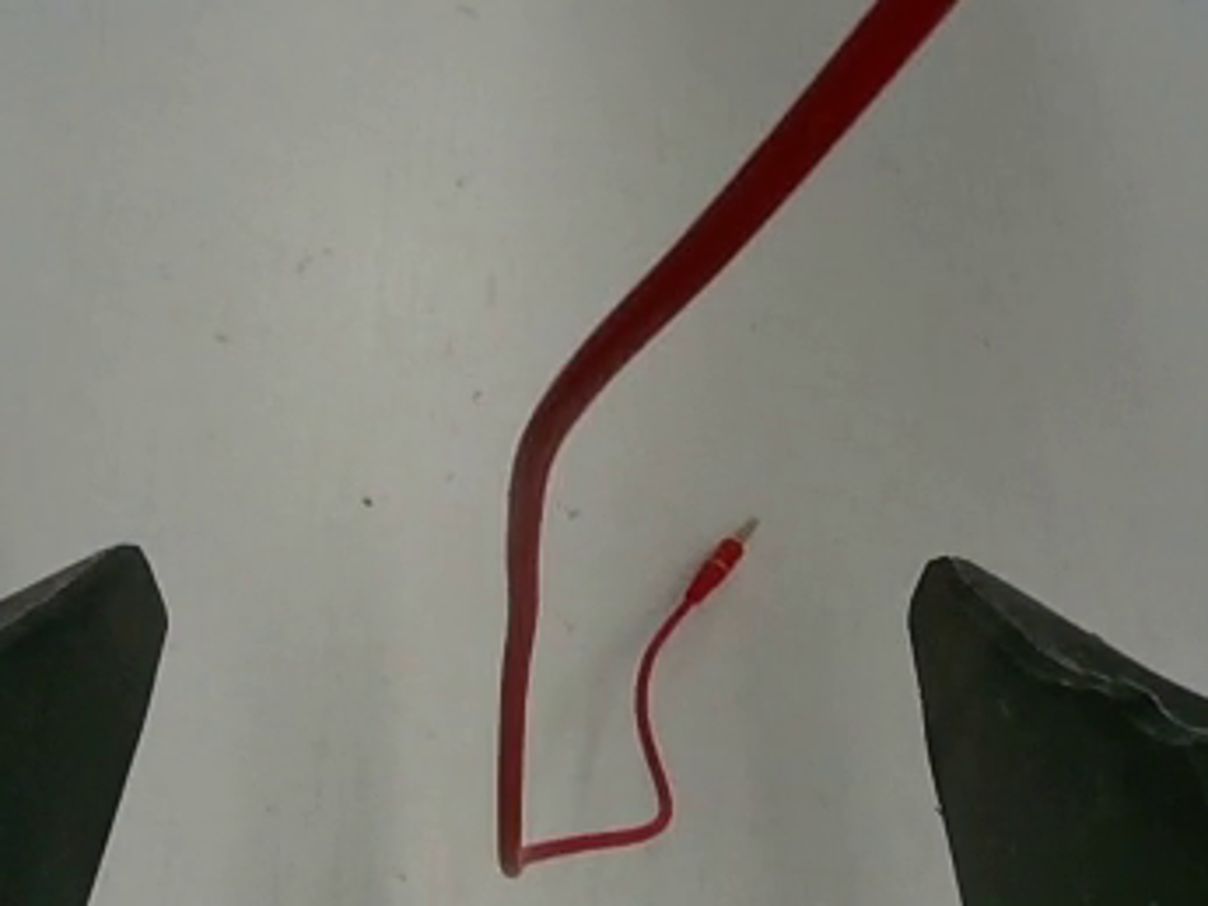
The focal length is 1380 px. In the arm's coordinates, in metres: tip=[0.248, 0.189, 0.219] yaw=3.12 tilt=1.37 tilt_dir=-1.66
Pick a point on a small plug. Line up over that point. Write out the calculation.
Small plug: pixel (719, 571)
Going straight down, the gripper lands at: (293, 884)
Offset right in the picture ≈ 0.107 m
Offset up in the picture ≈ 0.089 m
Picture right, in the arm's axes = (cos(yaw), sin(yaw)) = (cos(3.12), sin(3.12)) = (-1.000, 0.022)
Picture up, in the arm's axes = (-sin(yaw), cos(yaw)) = (-0.022, -1.000)
Move = offset right · picture right + offset up · picture up = 0.107 · (-1.000, 0.022) + 0.089 · (-0.022, -1.000) = (-0.109, -0.087) m
New position = tip + move = (0.248, 0.189) + (-0.109, -0.087) = (0.139, 0.102) m
Length of the move = √((-0.109)² + (-0.087)²) = 0.139 m
Already lined up (within 0.02 m)? 0.139 ≥ 0.02, so no
